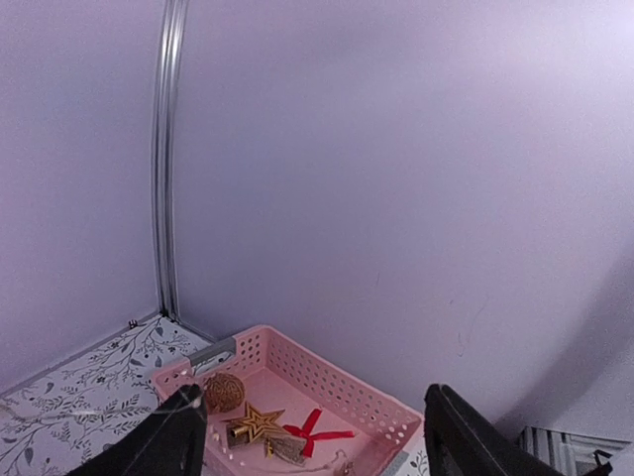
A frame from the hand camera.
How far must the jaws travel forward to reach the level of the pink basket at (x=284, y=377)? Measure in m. 0.295 m
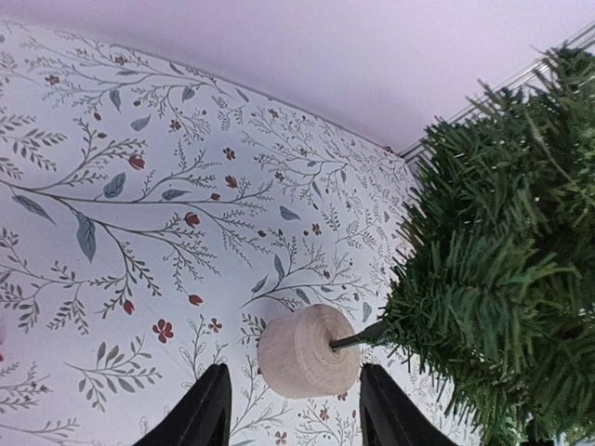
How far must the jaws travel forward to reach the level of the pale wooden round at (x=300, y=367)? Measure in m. 0.090 m
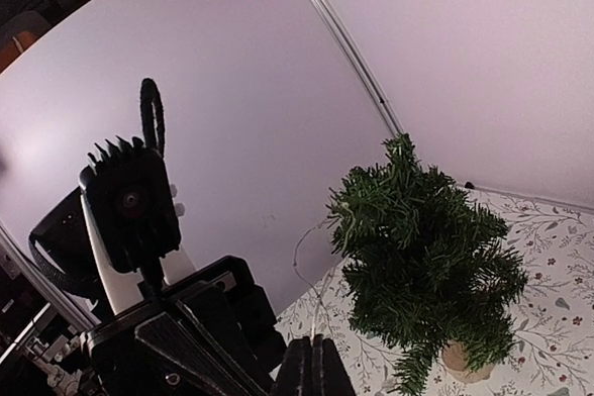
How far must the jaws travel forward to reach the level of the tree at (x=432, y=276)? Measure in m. 0.169 m
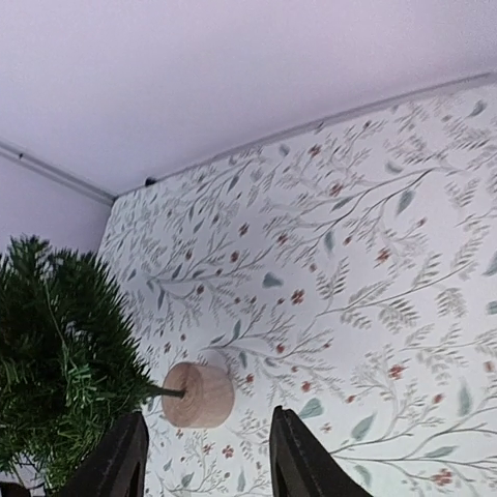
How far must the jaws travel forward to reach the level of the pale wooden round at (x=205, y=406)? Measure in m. 0.193 m
